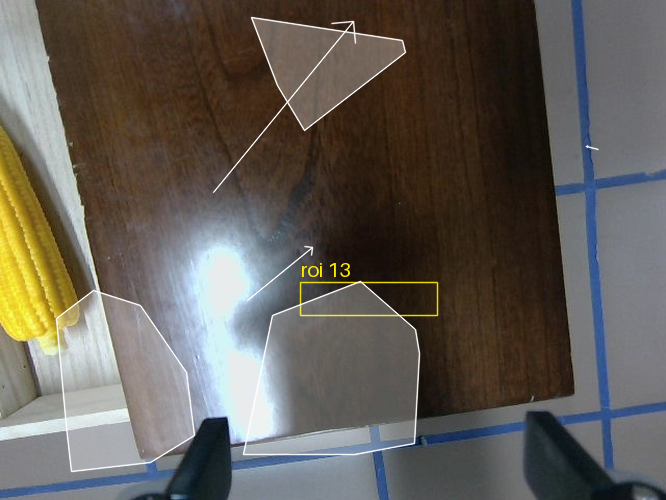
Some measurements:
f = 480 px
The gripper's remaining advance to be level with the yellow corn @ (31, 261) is 10 inches.
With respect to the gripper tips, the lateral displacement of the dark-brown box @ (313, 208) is 1 inch left.
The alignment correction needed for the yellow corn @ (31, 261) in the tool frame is 11 inches left and 1 inch up.
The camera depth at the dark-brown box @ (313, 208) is 11 inches.
